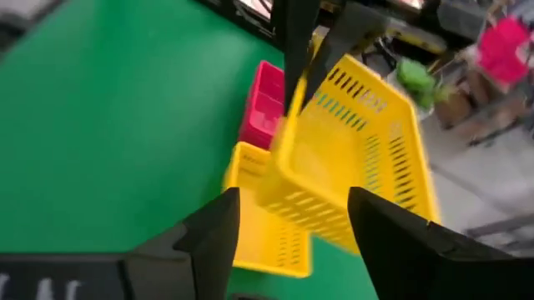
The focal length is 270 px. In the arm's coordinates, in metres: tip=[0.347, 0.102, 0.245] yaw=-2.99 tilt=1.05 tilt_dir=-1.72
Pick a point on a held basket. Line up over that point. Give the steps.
Held basket: pixel (350, 158)
Where the gripper would land: (172, 285)
Gap right in the picture ≈ 0.106 m
Gap up in the picture ≈ 0.090 m
Picture right, in the arm's axes = (cos(yaw), sin(yaw)) = (cos(-2.99), sin(-2.99)) = (-0.989, -0.151)
Picture up, in the arm's axes = (-sin(yaw), cos(yaw)) = (0.151, -0.989)
Move = gap right × picture right + gap up × picture up = 0.106 × (-0.989, -0.151) + 0.090 × (0.151, -0.989) = (-0.091, -0.105) m
Goal = tip + move = (0.347, 0.102) + (-0.091, -0.105) = (0.256, -0.003) m
Distance to move = √((-0.091)² + (-0.105)²) = 0.139 m
Already lined up (within 0.02 m)? 0.139 ≥ 0.02, so no
